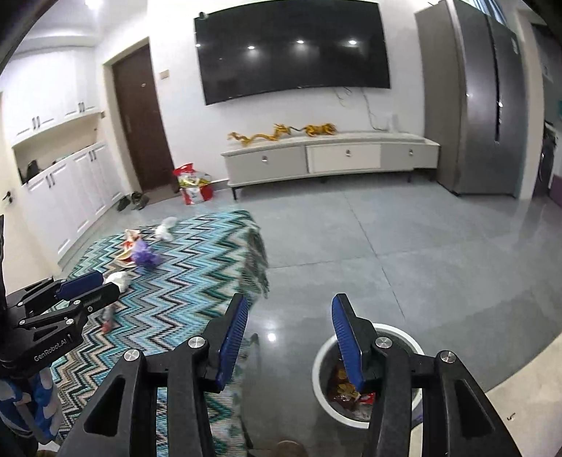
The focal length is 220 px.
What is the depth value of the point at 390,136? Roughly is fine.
approximately 158 centimetres
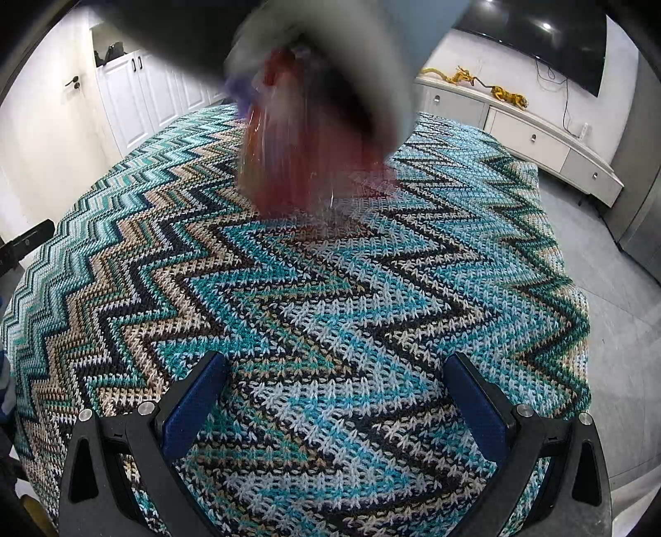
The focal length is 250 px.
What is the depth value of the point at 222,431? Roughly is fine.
approximately 9 centimetres
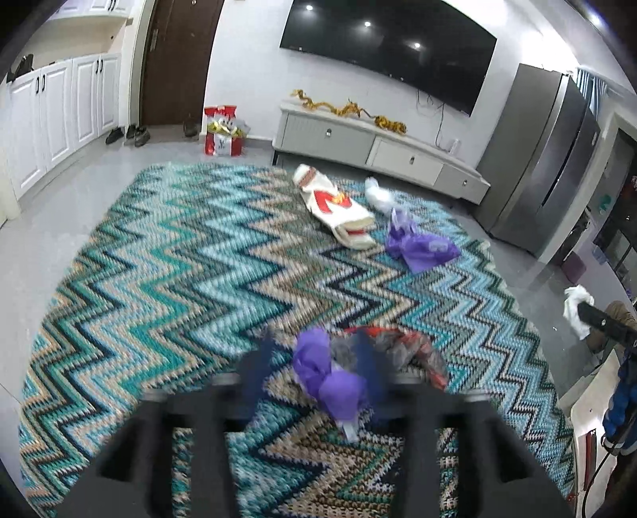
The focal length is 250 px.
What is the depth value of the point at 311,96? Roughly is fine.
approximately 142 centimetres
